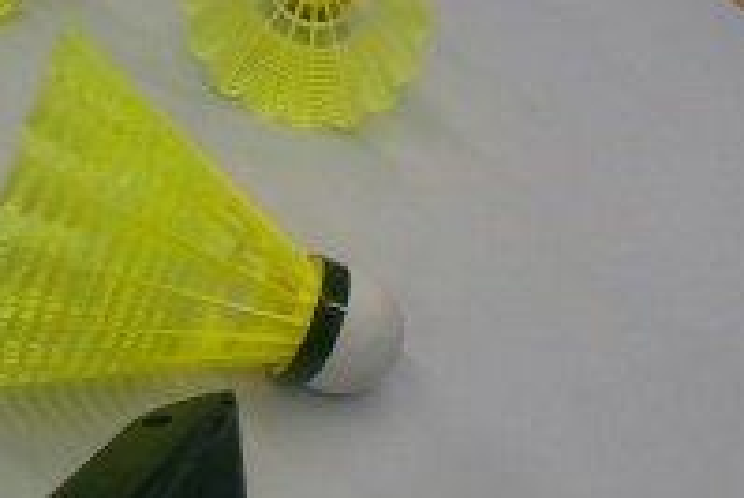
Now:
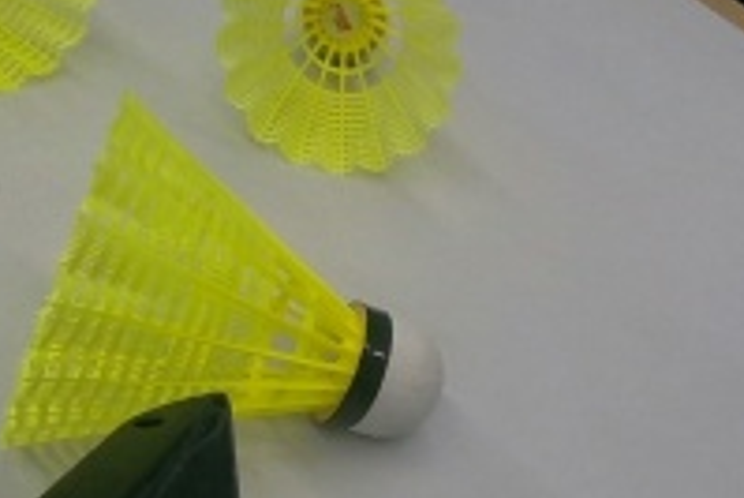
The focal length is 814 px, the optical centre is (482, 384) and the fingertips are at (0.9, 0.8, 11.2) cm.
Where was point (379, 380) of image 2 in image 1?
[335, 333]
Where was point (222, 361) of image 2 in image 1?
[167, 307]
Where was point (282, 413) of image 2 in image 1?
[236, 366]
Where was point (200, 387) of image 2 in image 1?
[146, 337]
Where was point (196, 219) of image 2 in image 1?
[139, 157]
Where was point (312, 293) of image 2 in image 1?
[266, 241]
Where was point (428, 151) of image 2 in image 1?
[398, 108]
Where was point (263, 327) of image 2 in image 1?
[212, 274]
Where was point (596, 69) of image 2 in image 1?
[577, 32]
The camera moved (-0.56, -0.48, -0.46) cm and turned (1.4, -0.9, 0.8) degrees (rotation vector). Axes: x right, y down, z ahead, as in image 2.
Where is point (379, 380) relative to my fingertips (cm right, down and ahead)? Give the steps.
Match in image 1: (335, 333)
Lens distortion: small
Corrected for the turn = (335, 333) rotated by (-1.4, 0.9, -0.8) degrees = (348, 355)
Disparity in x = 348 - 379 = -31 px
Pixels from centre = 348 - 482 = -134 px
Depth = (focal length * move right - pixels from centre * move ahead) / disparity = (814 * (-0.56) - (-134) * (-0.46)) / (-31) = (-455.84 - 61.64) / (-31) = -517.48 / (-31) = 16.7 cm
Right of the camera = (x - centre x) * depth / focal length = (379 - 482) * 16.7 / 814 = -2.1 cm
Down from the camera = (y - centre y) * depth / focal length = (380 - 384) * 16.7 / 814 = -0.1 cm
Offset = (right, down, depth) - fingertips = (-2.1, -0.1, 16.7) - (0.9, 0.8, 11.2) = (-3.0, -0.9, 5.5) cm
Between the fingers? no
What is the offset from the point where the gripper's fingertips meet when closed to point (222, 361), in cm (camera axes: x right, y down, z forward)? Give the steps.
Match in image 1: (167, 307)
Lens distortion: small
Corrected for the turn = (167, 307) rotated by (-1.4, 0.9, -0.8) degrees = (181, 332)
Disparity in x = 181 - 222 = -41 px
Pixels from centre = 181 - 482 = -301 px
Depth = (focal length * move right - pixels from centre * move ahead) / disparity = (814 * (-0.56) - (-301) * (-0.46)) / (-41) = (-455.84 - 138.46) / (-41) = -594.3 / (-41) = 14.5 cm
Right of the camera = (x - centre x) * depth / focal length = (222 - 482) * 14.5 / 814 = -4.6 cm
Down from the camera = (y - centre y) * depth / focal length = (361 - 384) * 14.5 / 814 = -0.4 cm
Offset = (right, down, depth) - fingertips = (-4.6, -0.4, 14.5) - (0.9, 0.8, 11.2) = (-5.5, -1.2, 3.3) cm
Between the fingers? no
